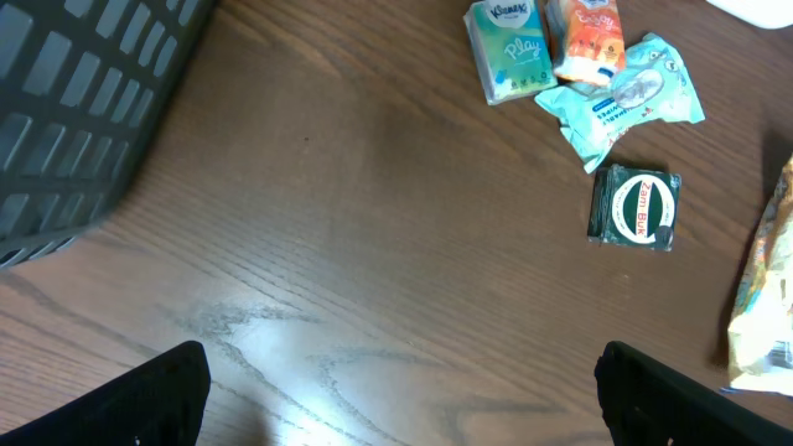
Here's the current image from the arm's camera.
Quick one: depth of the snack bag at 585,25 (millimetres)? The distance from the camera to the snack bag at 585,25 is 288 millimetres.
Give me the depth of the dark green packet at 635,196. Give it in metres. The z-distance from the camera to the dark green packet at 635,196 is 0.322 metres.
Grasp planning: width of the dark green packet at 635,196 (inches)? A grasp on the dark green packet at 635,196 requires a jaw opening of about 2.5 inches.
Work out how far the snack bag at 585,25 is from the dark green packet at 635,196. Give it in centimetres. Taking depth into account, the snack bag at 585,25 and the dark green packet at 635,196 are 13.7 centimetres apart.
